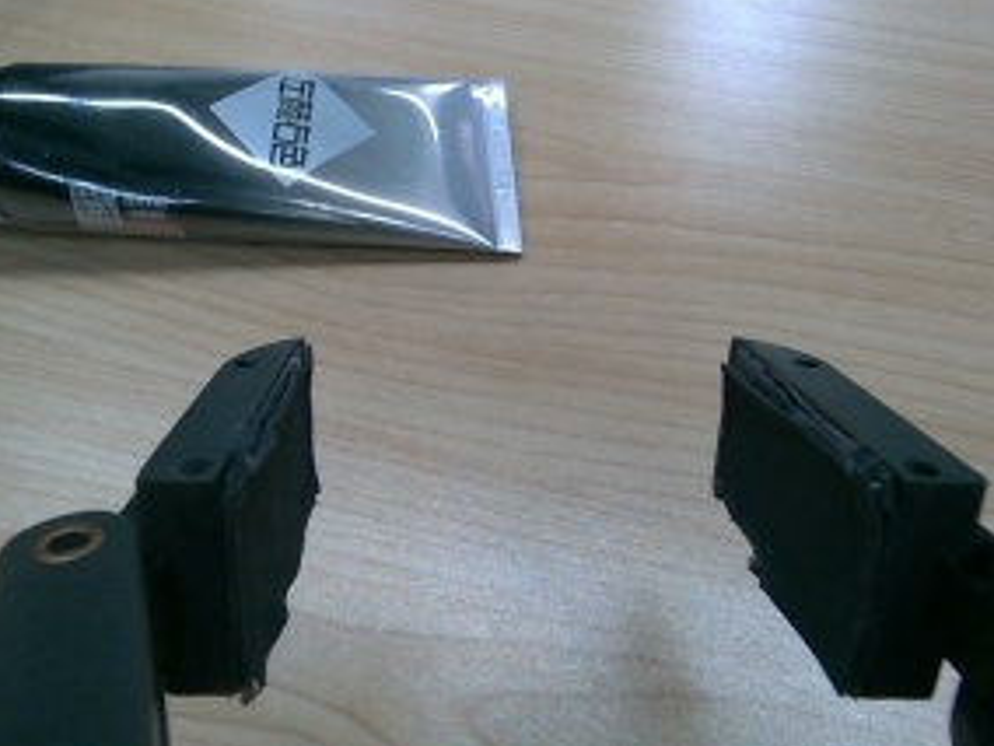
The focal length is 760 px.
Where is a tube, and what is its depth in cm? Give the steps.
Pixel: (222, 155)
Endpoints: (200, 237), (207, 73)
Span in the image = √((207 − 200)² + (237 − 73)²) = 164 px
Physical span ≈ 4.1 cm
Distance from the camera = focal length × physical span ÷ span in the image = 760 × 4.1 ÷ 164 = 19.0 cm
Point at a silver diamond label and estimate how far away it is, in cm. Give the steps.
Pixel: (288, 117)
Endpoints: (254, 84), (330, 161)
Span in the image = √((330 − 254)² + (161 − 84)²) = 108 px
Physical span ≈ 2.8 cm
Distance from the camera = focal length × physical span ÷ span in the image = 760 × 2.8 ÷ 108 = 19.7 cm
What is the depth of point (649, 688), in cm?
12.6
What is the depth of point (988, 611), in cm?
6.4
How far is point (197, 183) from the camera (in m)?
0.177
